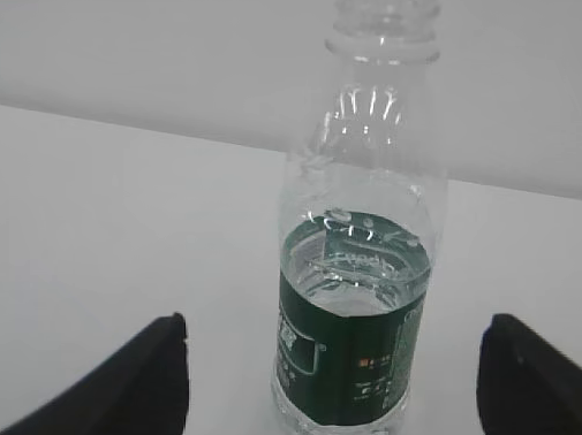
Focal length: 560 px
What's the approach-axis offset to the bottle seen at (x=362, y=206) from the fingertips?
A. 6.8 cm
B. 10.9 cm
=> A
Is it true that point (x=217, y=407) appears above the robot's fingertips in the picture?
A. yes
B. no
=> B
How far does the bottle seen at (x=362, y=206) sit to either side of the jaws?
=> 1.2 cm right.
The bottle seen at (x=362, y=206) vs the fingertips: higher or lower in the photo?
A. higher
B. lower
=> A
